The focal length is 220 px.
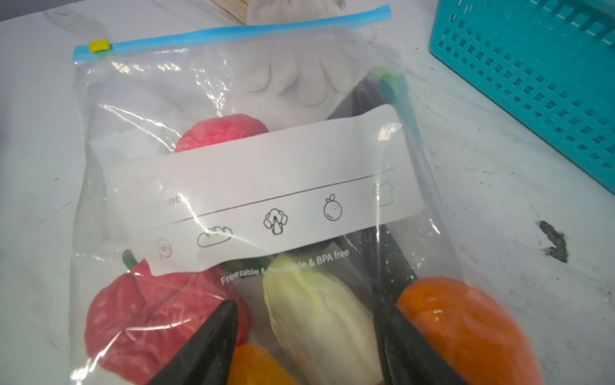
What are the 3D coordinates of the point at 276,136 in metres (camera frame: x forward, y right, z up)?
(0.104, -0.013, 0.022)

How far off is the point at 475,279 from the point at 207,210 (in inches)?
7.70

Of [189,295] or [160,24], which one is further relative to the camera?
[160,24]

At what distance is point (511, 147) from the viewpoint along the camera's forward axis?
21.3 cm

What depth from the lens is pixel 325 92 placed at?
234mm

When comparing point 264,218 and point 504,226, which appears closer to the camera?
point 264,218

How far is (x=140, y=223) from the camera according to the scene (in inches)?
3.87

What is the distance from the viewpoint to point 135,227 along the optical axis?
99mm

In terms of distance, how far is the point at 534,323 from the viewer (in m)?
0.154

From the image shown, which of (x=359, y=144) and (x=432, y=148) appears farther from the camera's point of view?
(x=432, y=148)

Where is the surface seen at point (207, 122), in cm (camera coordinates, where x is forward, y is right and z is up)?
(14.2, -6.3, 3.9)

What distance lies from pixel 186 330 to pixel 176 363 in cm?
3.5

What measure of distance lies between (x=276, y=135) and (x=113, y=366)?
0.117 meters

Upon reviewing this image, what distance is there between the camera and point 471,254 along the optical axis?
17.2cm

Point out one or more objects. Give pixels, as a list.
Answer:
- clear crinkly plastic zip-top bag [159, 109]

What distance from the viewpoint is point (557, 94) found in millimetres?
183

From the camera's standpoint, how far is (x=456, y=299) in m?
0.087

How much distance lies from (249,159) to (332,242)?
0.054 metres
